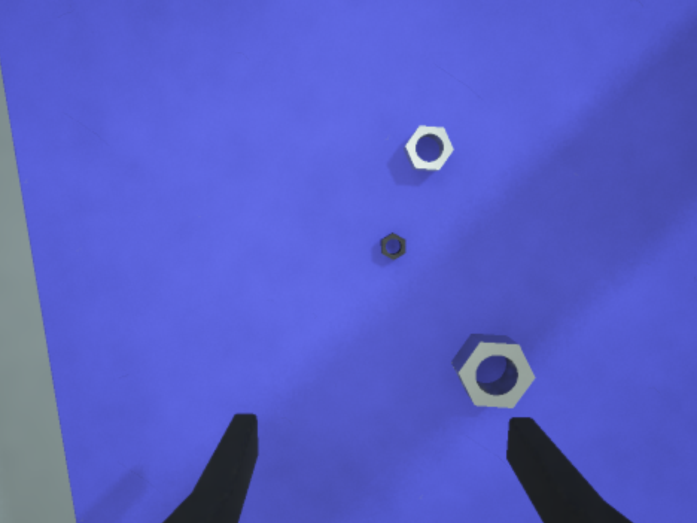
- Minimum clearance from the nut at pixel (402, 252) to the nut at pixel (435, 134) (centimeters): 2.7
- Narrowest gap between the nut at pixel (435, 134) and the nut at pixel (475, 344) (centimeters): 6.9
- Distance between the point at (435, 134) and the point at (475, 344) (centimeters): 8.4
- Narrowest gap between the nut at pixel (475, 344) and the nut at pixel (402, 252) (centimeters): 4.4
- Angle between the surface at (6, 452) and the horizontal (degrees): 0
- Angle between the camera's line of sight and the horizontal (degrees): 84
